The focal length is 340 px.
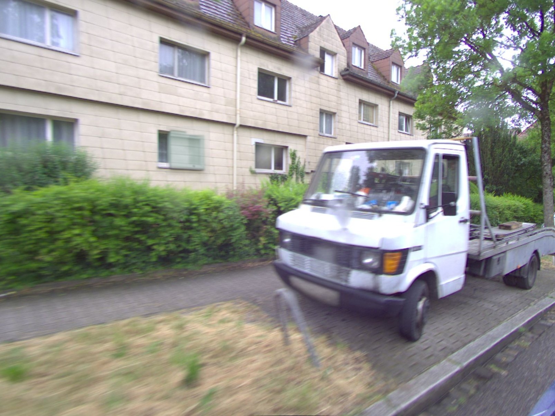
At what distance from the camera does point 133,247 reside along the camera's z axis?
17.7ft

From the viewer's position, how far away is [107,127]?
9697mm

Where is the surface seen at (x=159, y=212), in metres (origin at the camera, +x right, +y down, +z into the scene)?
(-1.82, 0.06, 5.46)

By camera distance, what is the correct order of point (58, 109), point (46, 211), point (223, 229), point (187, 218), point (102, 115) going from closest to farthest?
point (46, 211) < point (187, 218) < point (223, 229) < point (58, 109) < point (102, 115)

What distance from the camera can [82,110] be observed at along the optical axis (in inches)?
367

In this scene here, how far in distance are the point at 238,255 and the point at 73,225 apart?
112 inches

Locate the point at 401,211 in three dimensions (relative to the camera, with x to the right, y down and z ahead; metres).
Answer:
(1.25, 0.03, 3.41)

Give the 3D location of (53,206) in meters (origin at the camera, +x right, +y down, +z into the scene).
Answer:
(-2.89, -0.01, 4.61)

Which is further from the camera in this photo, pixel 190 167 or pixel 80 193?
pixel 190 167

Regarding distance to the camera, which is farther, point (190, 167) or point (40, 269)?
point (190, 167)

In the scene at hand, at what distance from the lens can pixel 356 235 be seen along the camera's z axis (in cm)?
338

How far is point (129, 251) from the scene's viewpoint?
5.34 m

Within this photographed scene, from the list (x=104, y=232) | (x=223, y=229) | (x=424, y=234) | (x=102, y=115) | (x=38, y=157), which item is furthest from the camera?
(x=102, y=115)

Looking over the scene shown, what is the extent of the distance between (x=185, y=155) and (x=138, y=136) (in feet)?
5.75

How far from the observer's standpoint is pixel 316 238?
3.83m

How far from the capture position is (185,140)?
1164 centimetres

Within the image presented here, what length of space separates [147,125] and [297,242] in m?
8.00

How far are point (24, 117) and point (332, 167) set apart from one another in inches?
325

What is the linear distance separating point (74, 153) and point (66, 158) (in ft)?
0.76

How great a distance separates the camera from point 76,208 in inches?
190

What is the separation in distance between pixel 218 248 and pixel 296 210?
8.66 feet

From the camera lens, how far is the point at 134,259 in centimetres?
533

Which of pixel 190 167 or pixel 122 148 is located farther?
pixel 190 167
